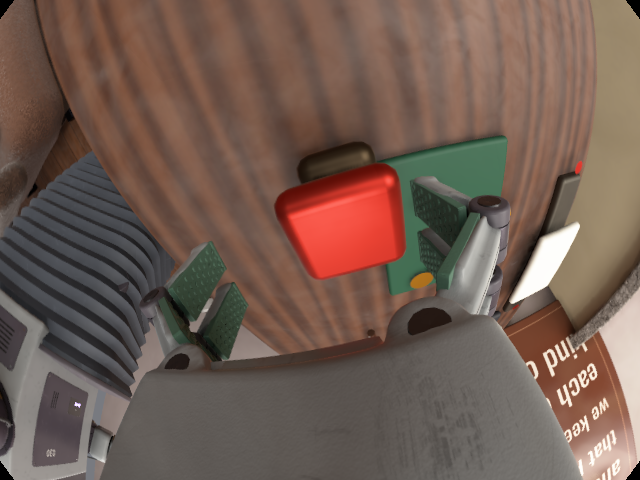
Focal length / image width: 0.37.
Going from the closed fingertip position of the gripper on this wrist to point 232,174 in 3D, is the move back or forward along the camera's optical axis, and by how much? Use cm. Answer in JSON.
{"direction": "forward", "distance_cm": 7.9}

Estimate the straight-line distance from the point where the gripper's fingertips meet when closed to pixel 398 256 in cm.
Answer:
6.7

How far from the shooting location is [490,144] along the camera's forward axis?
0.182 meters

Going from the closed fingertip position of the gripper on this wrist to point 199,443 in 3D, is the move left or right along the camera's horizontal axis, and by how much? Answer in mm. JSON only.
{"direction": "left", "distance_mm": 18}

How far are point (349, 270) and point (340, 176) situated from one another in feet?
0.230

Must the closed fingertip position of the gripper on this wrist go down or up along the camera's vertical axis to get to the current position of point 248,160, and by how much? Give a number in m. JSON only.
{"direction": "up", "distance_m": 0.079}

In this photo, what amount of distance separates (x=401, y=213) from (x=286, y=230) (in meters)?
0.073

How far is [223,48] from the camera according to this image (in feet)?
0.427

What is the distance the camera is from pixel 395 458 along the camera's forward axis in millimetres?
18

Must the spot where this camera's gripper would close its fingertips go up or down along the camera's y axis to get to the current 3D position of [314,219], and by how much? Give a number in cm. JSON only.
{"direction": "up", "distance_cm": 1.8}

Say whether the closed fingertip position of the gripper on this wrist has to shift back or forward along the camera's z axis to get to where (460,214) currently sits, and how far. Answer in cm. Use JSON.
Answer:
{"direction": "back", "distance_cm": 5.8}

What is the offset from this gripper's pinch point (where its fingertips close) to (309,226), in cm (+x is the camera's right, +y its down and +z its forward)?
(-0.5, -1.4, 0.9)

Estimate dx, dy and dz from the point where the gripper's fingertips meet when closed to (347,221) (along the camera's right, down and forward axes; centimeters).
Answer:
(1.7, -1.7, 0.8)

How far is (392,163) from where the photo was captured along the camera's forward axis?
0.653 ft

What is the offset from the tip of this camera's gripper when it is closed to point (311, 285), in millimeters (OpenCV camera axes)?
(-11, 58, 198)

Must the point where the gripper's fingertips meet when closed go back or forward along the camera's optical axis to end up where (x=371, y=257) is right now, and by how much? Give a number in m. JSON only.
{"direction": "forward", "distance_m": 0.031}

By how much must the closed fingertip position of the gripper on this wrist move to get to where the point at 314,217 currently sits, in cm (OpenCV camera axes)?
(-0.2, -1.9, 0.5)

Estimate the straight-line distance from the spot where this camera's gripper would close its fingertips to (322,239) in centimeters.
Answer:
1.8

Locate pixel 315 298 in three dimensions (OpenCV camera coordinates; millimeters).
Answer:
(-7, 89, 349)

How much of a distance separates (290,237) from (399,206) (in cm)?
7.0
